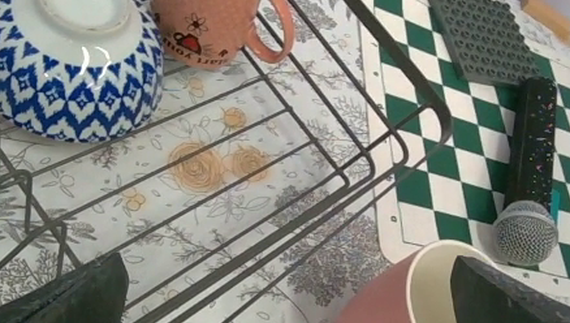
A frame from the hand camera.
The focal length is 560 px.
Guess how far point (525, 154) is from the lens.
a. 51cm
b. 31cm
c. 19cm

a

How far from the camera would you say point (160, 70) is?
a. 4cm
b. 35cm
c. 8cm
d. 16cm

b

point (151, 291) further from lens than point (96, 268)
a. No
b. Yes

b

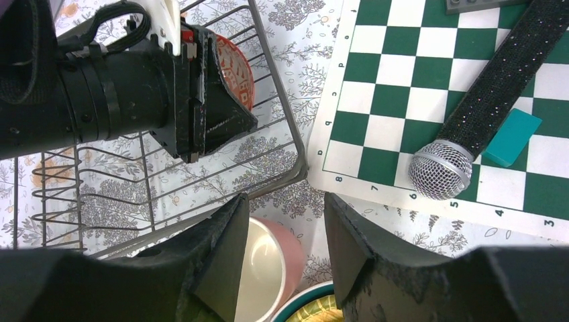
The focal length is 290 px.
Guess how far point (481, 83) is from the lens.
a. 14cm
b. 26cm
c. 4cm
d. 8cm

b

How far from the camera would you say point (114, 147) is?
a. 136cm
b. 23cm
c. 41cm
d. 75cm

c

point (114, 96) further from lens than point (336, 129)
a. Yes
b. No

b

